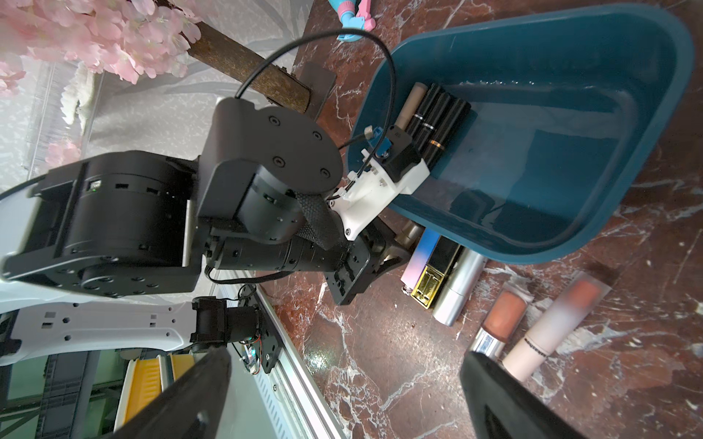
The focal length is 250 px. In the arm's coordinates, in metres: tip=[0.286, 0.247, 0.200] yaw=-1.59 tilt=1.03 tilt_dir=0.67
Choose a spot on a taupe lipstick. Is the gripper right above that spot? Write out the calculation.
Taupe lipstick: at (408, 229)
Where the gripper would land: (491, 324)
Offset right in the picture ≈ -0.076 m
Offset up in the picture ≈ 0.090 m
Picture right, in the arm's axes = (cos(yaw), sin(yaw)) = (cos(-1.59), sin(-1.59)) = (-0.019, -1.000)
Picture up, in the arm's axes = (-sin(yaw), cos(yaw)) = (1.000, -0.019)
Move = offset right × picture right + offset up × picture up = -0.076 × (-0.019, -1.000) + 0.090 × (1.000, -0.019) = (0.091, 0.074) m
Target = tip + move = (0.286, 0.247) + (0.091, 0.074) = (0.377, 0.321) m
Length of the move = √(0.091² + 0.074²) = 0.117 m
Lined up (within 0.02 m)? 0.117 ≥ 0.02, so no
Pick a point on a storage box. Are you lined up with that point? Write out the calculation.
Storage box: at (571, 133)
Where the gripper would land: (491, 324)
Offset right in the picture ≈ 0.075 m
Offset up in the picture ≈ 0.144 m
Picture right, in the arm's axes = (cos(yaw), sin(yaw)) = (cos(-1.59), sin(-1.59)) = (-0.019, -1.000)
Picture up, in the arm's axes = (-sin(yaw), cos(yaw)) = (1.000, -0.019)
Move = offset right × picture right + offset up × picture up = 0.075 × (-0.019, -1.000) + 0.144 × (1.000, -0.019) = (0.143, -0.078) m
Target = tip + move = (0.286, 0.247) + (0.143, -0.078) = (0.429, 0.169) m
Length of the move = √(0.143² + (-0.078)²) = 0.163 m
Lined up (within 0.02 m)? 0.163 ≥ 0.02, so no
